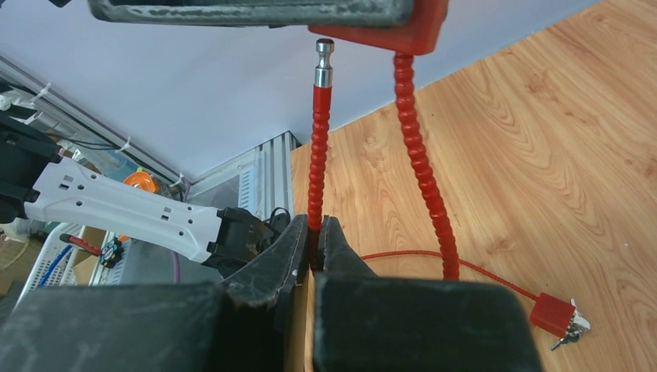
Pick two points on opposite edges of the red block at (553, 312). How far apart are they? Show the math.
Actual size: about 3.3 cm
Edges: (545, 329), (559, 300)
Apparent size = sqrt((559 - 545)^2 + (329 - 300)^2) = 32 px
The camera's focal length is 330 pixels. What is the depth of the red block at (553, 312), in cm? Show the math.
Depth = focal length * actual size / apparent size = 330 * 3.3 / 32 = 34.0 cm
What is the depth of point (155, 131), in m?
0.690
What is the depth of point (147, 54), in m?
0.561
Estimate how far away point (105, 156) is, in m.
0.698
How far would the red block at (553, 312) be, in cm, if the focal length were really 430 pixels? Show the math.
Depth = focal length * actual size / apparent size = 430 * 3.3 / 32 = 44.3 cm
